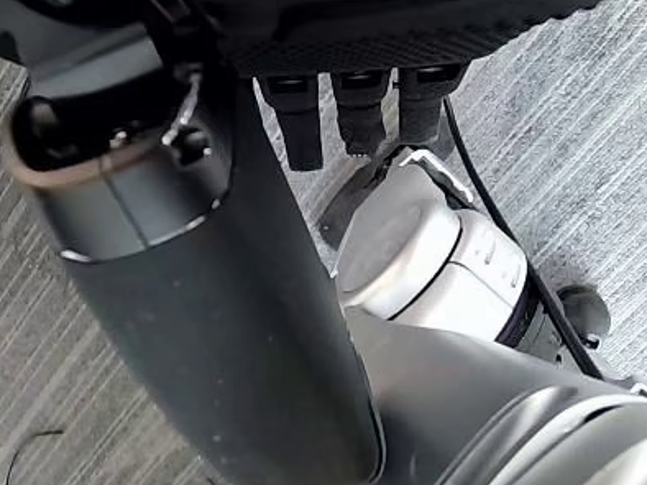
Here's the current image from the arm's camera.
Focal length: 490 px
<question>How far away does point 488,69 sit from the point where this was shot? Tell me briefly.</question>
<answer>Roughly 55.0 cm.</answer>
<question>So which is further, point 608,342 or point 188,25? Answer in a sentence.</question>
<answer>Point 608,342 is more distant.</answer>
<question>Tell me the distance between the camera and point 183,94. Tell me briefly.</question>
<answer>5.9 cm, roughly.</answer>
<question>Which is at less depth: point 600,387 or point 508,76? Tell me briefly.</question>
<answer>Going with point 600,387.</answer>
